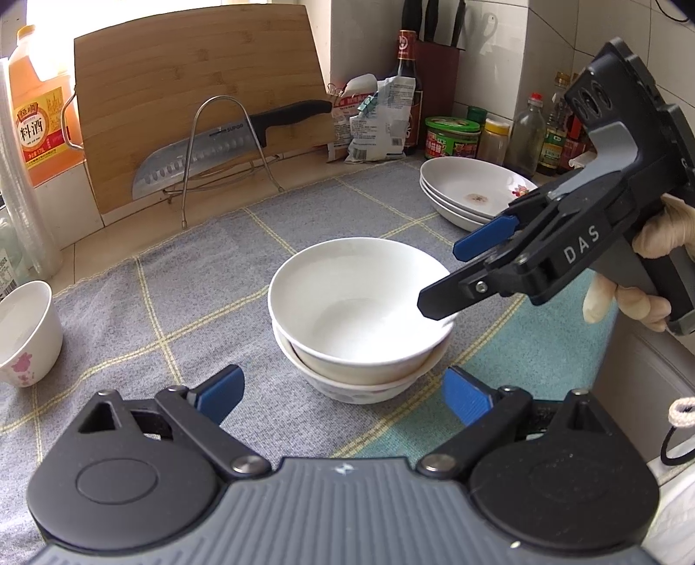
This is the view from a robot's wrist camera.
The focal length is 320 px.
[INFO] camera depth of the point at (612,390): 8 inches
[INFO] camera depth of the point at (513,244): 5 inches
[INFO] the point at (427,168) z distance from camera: 16 inches
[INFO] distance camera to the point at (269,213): 15 inches
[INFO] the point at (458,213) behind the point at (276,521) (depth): 12 inches
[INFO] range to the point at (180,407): 3 inches
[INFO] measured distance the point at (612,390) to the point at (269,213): 16 inches
